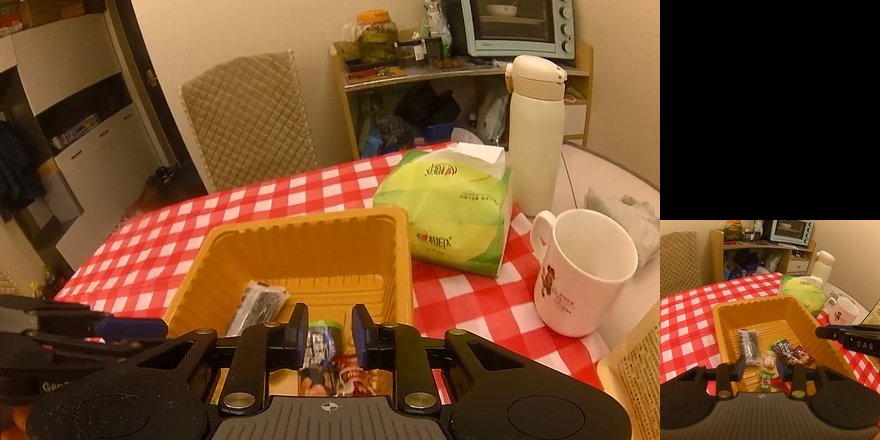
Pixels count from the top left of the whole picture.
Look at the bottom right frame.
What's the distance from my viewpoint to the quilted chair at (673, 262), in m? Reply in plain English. Judging by eye, the quilted chair at (673, 262) is 0.613m from the camera.
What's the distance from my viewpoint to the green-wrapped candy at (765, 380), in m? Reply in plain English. Judging by eye, the green-wrapped candy at (765, 380) is 0.221m from the camera.
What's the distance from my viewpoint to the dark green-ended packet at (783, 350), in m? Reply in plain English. Judging by eye, the dark green-ended packet at (783, 350) is 0.267m from the camera.
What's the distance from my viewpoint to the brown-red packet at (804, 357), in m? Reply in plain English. Judging by eye, the brown-red packet at (804, 357) is 0.264m from the camera.
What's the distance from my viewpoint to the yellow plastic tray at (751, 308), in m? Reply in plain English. Judging by eye, the yellow plastic tray at (751, 308) is 0.291m from the camera.
